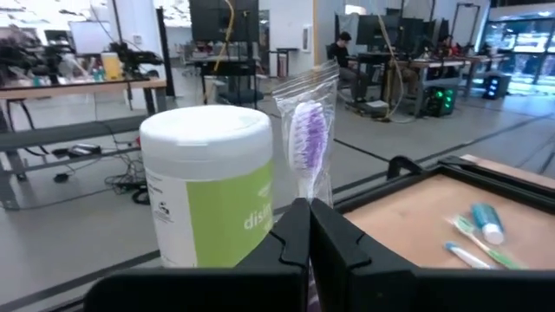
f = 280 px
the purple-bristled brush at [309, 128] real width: 13 millimeters
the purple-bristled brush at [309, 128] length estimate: 37 millimeters
